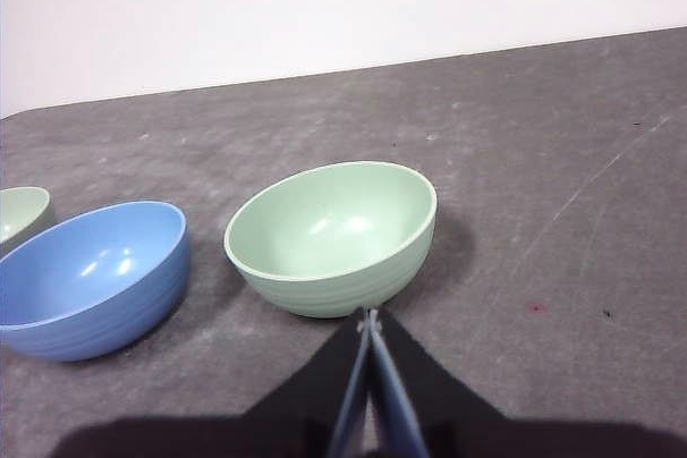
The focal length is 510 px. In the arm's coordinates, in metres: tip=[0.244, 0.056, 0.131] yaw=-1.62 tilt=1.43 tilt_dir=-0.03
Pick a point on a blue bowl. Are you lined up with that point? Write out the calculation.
Blue bowl: pixel (93, 281)
Spot straight below the gripper: below the picture
Offset right in the picture ≈ -0.227 m
Offset up in the picture ≈ 0.211 m
Picture right, in the arm's axes = (cos(yaw), sin(yaw)) = (cos(-1.62), sin(-1.62)) = (-0.049, -0.999)
Picture up, in the arm's axes = (-sin(yaw), cos(yaw)) = (0.999, -0.049)
Move = offset right * picture right + offset up * picture up = -0.227 * (-0.049, -0.999) + 0.211 * (0.999, -0.049) = (0.222, 0.216) m
Goal = tip + move = (0.244, 0.056) + (0.222, 0.216) = (0.466, 0.272) m
Distance to move = sqrt(0.222^2 + 0.216^2) = 0.310 m
Lined up (within 0.02 m)? 0.310 >= 0.02, so no
